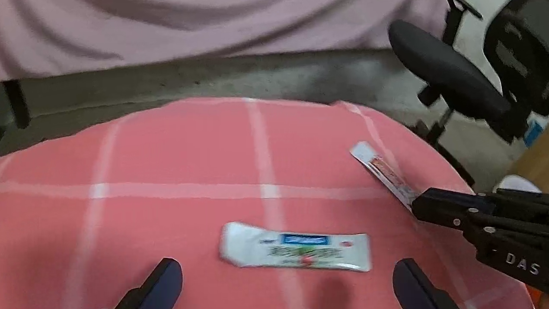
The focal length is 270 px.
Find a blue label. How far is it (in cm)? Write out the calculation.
Location: (306, 240)
Endpoints: (281, 239), (329, 240)
Size in the image = sqrt((329 - 281)**2 + (240 - 239)**2) = 48 px
Physical size ~ 2.7 cm
Depth = focal length * physical size / size in the image = 270 * 2.7 / 48 = 15.2 cm
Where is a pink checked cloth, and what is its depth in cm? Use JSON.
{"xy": [180, 172], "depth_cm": 15.3}
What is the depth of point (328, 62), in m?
0.987
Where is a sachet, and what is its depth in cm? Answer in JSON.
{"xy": [383, 170], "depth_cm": 19.8}
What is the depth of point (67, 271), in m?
0.093
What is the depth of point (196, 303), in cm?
10.8
